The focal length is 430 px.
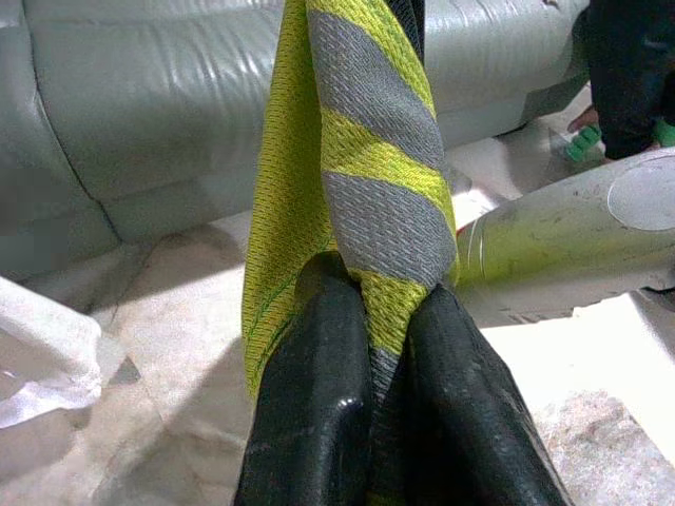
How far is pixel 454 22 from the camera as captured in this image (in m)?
0.786

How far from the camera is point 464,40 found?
0.803m

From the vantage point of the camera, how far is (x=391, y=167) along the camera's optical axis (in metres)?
0.078

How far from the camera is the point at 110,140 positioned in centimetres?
57.3

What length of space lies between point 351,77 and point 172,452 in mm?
756

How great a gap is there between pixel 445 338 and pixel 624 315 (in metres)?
1.083

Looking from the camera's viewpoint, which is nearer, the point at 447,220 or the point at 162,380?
the point at 447,220

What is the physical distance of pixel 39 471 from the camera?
25.72 inches

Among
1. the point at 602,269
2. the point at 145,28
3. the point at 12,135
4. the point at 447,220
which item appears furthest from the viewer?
the point at 145,28

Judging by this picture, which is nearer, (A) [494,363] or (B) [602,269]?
(A) [494,363]

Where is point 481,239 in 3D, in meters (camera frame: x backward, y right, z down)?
(-0.329, 0.109, -0.008)

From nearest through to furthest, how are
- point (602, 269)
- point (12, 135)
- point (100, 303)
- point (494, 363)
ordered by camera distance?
point (494, 363)
point (602, 269)
point (12, 135)
point (100, 303)

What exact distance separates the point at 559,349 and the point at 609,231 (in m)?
0.721

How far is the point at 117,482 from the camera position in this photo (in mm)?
657

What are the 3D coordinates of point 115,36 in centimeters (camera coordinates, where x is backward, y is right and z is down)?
(-62.0, -32.7, -31.2)

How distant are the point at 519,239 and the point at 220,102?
48.0cm

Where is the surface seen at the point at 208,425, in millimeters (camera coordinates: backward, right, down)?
(-716, -221, 294)

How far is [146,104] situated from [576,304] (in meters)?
0.560

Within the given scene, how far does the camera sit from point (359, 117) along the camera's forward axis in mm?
80

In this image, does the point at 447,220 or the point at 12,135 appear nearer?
the point at 447,220

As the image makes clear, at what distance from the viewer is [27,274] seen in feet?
2.483

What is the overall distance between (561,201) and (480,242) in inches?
2.59

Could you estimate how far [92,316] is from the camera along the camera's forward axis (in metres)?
0.800
